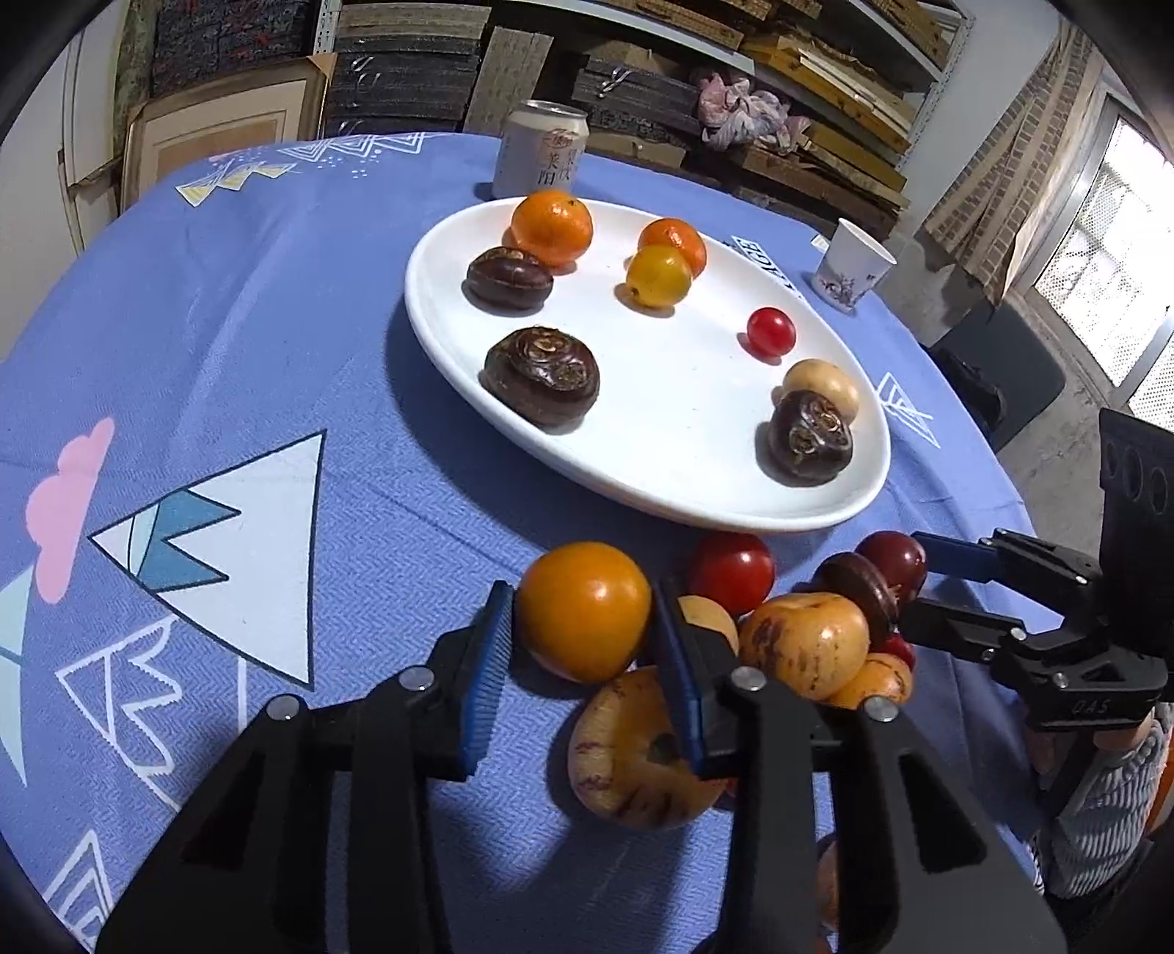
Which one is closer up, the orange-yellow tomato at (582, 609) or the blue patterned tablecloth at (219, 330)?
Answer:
the orange-yellow tomato
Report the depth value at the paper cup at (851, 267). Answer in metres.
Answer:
approx. 0.357m
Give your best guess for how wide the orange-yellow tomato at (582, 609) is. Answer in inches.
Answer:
approx. 1.4in
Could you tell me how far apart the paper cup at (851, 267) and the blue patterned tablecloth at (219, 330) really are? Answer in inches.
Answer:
approx. 20.2in
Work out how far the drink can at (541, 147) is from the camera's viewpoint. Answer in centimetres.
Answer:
approx. 26.4cm
